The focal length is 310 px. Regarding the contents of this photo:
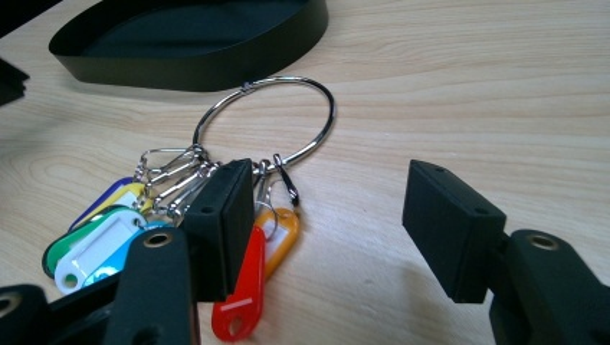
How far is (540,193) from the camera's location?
0.124 m

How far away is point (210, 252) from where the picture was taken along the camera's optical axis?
71 mm

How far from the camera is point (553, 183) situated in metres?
0.125

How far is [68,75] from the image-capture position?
0.321 meters

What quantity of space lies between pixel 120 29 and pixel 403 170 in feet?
1.269

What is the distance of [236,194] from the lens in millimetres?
82

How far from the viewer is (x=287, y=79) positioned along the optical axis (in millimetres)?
213

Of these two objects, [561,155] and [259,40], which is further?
[259,40]

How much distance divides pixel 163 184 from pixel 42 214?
0.082 metres

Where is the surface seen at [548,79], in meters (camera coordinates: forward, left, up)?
(0.160, -0.126, 0.048)

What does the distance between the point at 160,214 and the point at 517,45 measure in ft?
0.732

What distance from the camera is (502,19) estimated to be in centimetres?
20.2

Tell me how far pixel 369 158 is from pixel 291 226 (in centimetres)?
5.3

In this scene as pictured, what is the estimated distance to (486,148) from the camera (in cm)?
14.3

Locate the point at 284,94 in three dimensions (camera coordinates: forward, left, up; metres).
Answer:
(0.207, 0.013, 0.052)

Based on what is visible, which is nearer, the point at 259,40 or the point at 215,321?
the point at 215,321

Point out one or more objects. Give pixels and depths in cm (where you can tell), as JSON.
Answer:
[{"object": "tray wall", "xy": [216, 68], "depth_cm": 21.3}, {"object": "red tag", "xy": [240, 286]}]

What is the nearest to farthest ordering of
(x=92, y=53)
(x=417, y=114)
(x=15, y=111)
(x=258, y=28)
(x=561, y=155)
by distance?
(x=561, y=155) < (x=417, y=114) < (x=258, y=28) < (x=15, y=111) < (x=92, y=53)
